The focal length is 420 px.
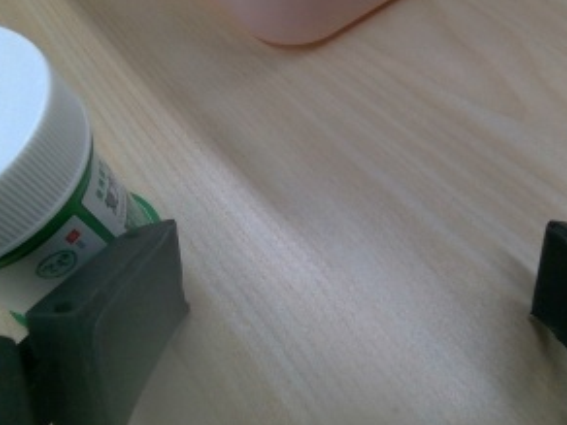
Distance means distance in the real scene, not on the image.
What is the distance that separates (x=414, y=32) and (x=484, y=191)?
0.066 meters

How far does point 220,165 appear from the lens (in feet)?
0.402

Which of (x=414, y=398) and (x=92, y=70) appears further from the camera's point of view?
(x=92, y=70)

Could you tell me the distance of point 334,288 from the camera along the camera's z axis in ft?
0.337

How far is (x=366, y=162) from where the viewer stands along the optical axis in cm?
12.0

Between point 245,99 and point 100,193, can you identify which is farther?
point 245,99

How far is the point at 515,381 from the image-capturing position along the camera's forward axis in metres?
0.089

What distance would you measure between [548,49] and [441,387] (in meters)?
0.119

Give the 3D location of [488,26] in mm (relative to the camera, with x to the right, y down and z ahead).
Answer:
(72, -66, 143)

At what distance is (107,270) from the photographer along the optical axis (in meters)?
0.068

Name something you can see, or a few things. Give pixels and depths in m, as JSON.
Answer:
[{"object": "box", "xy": [298, 8], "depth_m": 0.130}]

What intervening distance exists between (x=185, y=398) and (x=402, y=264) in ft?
0.194

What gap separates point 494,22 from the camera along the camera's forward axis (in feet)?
0.472

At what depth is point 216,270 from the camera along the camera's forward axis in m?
0.107

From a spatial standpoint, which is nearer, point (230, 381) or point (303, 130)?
point (230, 381)

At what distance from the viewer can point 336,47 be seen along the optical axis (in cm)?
14.2

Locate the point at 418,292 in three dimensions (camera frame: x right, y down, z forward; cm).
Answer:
(3.3, 1.9, 10.1)

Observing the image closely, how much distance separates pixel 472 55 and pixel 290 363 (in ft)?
0.377
